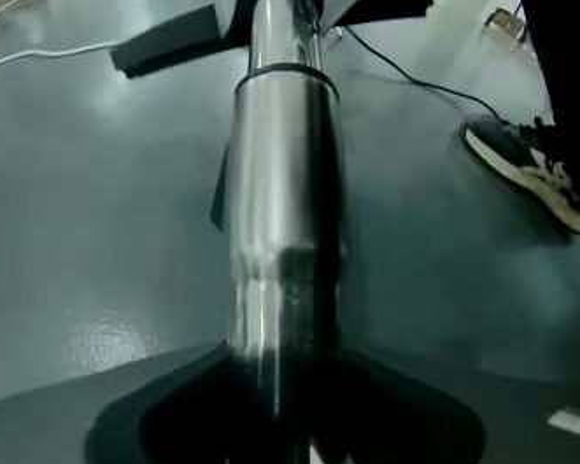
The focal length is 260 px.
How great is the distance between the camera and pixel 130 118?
0.29m

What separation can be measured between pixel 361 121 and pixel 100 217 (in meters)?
0.36

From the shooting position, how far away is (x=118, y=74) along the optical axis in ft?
1.10

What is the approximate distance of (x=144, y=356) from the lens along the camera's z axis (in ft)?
0.57

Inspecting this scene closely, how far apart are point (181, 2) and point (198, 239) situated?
0.71 metres

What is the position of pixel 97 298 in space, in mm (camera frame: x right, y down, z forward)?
(-159, 57, 187)

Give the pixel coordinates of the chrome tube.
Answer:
(281,193)

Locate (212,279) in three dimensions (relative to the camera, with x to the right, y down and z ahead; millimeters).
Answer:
(-65, 40, 215)

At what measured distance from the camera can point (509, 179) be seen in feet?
1.26

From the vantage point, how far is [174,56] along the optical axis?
143 millimetres

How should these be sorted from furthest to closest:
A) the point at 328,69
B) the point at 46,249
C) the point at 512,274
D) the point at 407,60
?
1. the point at 407,60
2. the point at 328,69
3. the point at 512,274
4. the point at 46,249

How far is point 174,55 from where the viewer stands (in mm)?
142

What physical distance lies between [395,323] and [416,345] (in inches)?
1.14

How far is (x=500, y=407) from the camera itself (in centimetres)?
17.7

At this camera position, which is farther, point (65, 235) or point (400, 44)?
point (400, 44)

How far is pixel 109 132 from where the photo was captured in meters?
0.27

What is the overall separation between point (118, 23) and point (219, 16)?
1.913 ft

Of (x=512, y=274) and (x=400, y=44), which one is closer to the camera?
(x=512, y=274)
